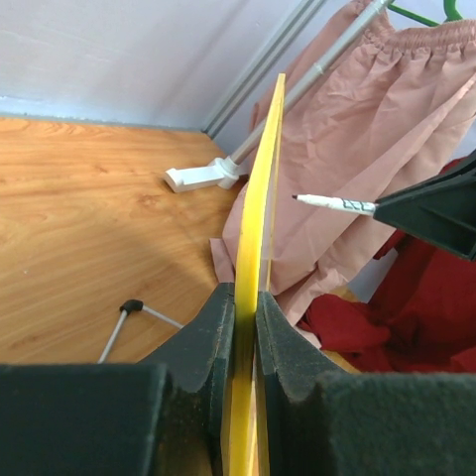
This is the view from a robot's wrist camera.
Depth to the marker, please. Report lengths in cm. 35.0
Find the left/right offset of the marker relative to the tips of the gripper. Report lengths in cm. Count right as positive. +7.4
